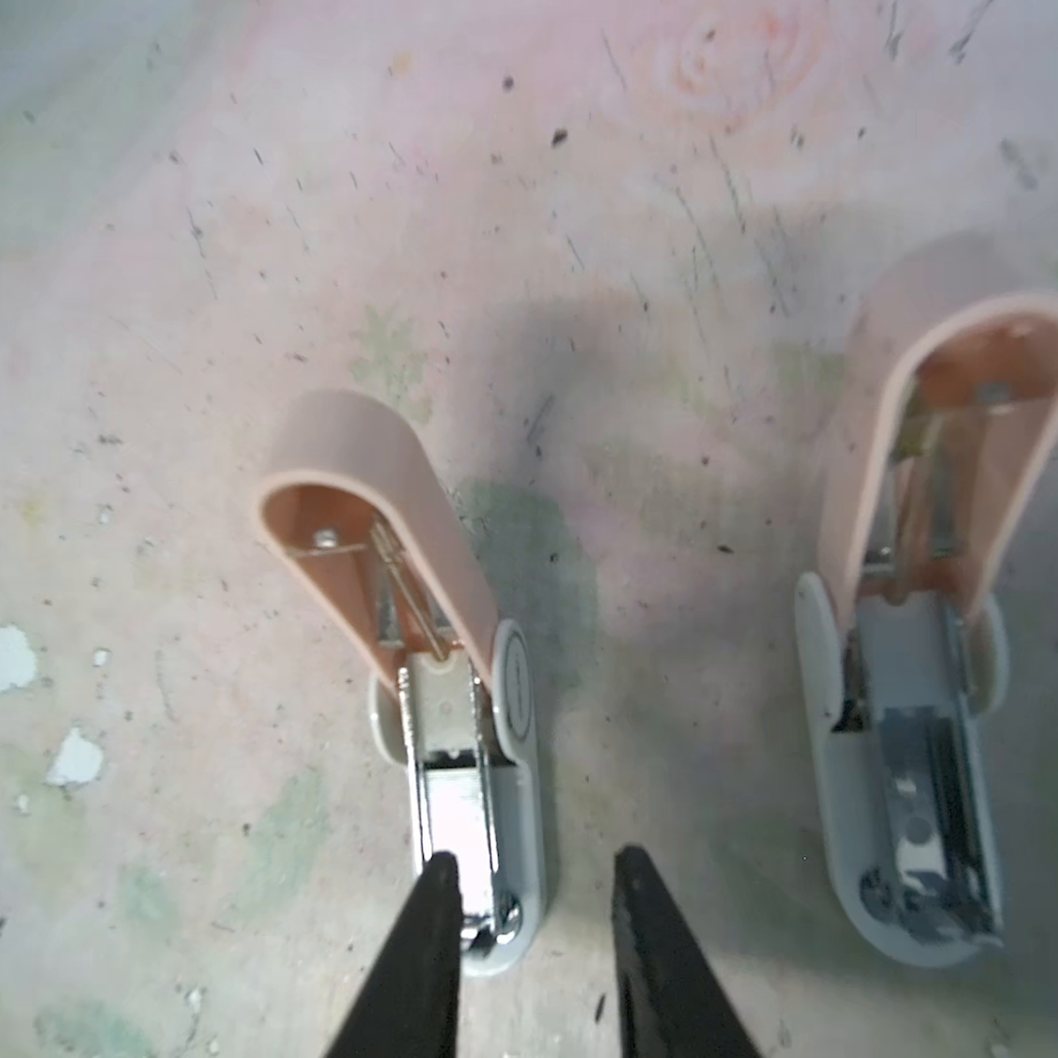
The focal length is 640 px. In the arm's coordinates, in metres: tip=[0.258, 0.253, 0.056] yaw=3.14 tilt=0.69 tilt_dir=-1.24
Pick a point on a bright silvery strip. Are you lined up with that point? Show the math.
Bright silvery strip: at (458, 815)
Spot straight below the gripper: (575, 811)
Offset right in the picture ≈ -0.020 m
Offset up in the picture ≈ 0.003 m
Picture right, in the arm's axes = (cos(yaw), sin(yaw)) = (cos(3.14), sin(3.14)) = (-1.000, 0.002)
Picture up, in the arm's axes = (-sin(yaw), cos(yaw)) = (-0.002, -1.000)
Move = offset right × picture right + offset up × picture up = -0.020 × (-1.000, 0.002) + 0.003 × (-0.002, -1.000) = (0.020, -0.003) m
Target = tip + move = (0.258, 0.253) + (0.020, -0.003) = (0.278, 0.250) m
Distance to move = √(0.020² + (-0.003)²) = 0.02022 m
Lined up (within 0.02 m)? 0.02022 ≥ 0.02, so no
